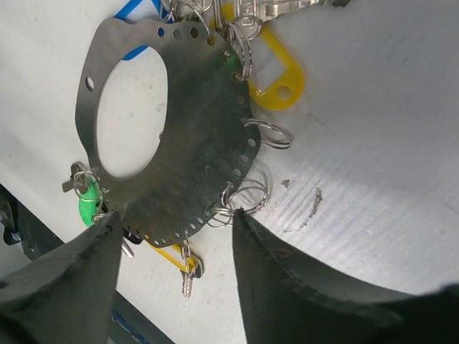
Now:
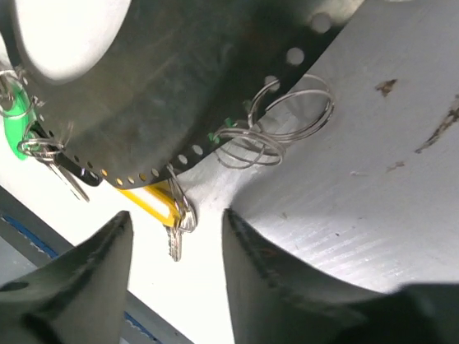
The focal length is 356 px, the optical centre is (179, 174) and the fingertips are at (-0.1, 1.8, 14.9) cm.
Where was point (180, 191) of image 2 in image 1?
[191, 247]
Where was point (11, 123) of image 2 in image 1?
[85, 203]
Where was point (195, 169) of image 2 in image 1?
[199, 233]
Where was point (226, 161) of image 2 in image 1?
[217, 226]
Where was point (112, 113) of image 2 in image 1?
[151, 199]
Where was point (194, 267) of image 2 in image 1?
[202, 304]
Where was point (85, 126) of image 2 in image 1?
[135, 206]
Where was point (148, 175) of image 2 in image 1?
[174, 237]
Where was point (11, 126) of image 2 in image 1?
[85, 205]
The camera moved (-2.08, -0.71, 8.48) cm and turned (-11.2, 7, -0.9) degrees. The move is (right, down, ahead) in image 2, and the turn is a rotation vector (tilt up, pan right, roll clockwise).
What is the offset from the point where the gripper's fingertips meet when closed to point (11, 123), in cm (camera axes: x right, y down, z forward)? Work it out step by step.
Match in image 1: (85, 203)
Lens distortion: small
With the camera's turn undone = (85, 203) rotated by (11.2, -7, 0.9) degrees = (36, 131)
Shift in x = 36 - 11 = 25 px
Pixels from centre = 36 - 179 = -143 px
Depth = (focal length · move right - pixels from centre · move ahead) / shift = (356 · (-2.08) - (-143) · 8.48) / 25 = (-740.48 - (-1212.64)) / 25 = 472.16 / 25 = 18.9 cm
Right of the camera = (x - centre x) · depth / focal length = (11 - 179) · 18.9 / 356 = -8.9 cm
Down from the camera = (y - centre y) · depth / focal length = (123 - 174) · 18.9 / 356 = -2.7 cm
From the fingertips = (right, down, depth) - fingertips = (-8.9, -2.7, 18.9) - (-0.1, 1.8, 14.9) = (-8.8, -4.5, 4.0) cm
Between the fingers? no
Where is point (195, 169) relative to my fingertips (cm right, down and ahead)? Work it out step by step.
Match in image 1: (199, 233)
Lens distortion: small
With the camera's turn undone = (199, 233) rotated by (11.2, -7, 0.9) degrees = (155, 163)
Shift in x = 155 - 195 = -40 px
Pixels from centre = 155 - 179 = -24 px
Depth = (focal length · move right - pixels from centre · move ahead) / shift = (356 · (-2.08) - (-24) · 8.48) / (-40) = (-740.48 - (-203.52)) / (-40) = -536.96 / (-40) = 13.4 cm
Right of the camera = (x - centre x) · depth / focal length = (195 - 179) · 13.4 / 356 = 0.6 cm
Down from the camera = (y - centre y) · depth / focal length = (169 - 174) · 13.4 / 356 = -0.2 cm
From the fingertips = (right, down, depth) - fingertips = (0.6, -0.2, 13.4) - (-0.1, 1.8, 14.9) = (0.7, -2.0, -1.5) cm
Between the fingers? no
